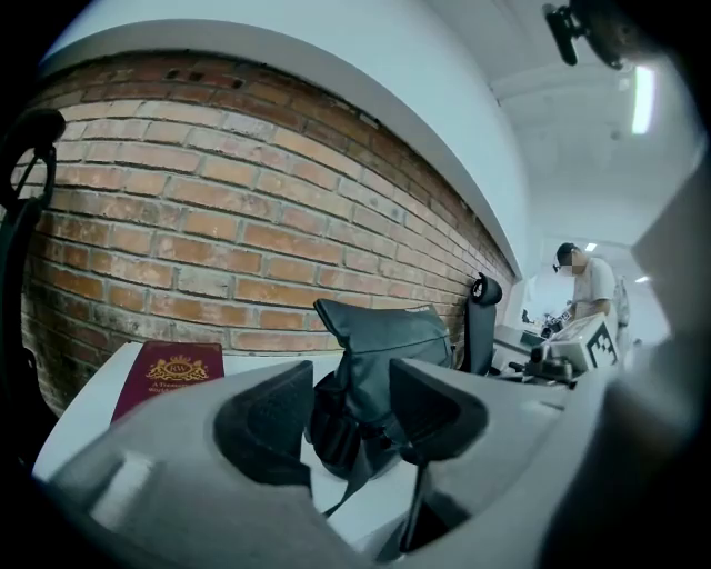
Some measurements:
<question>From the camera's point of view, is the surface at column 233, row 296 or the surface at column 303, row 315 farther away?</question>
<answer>surface at column 303, row 315</answer>
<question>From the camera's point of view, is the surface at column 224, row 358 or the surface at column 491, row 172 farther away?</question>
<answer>surface at column 491, row 172</answer>
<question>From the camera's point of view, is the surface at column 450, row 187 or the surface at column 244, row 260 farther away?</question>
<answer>surface at column 450, row 187</answer>
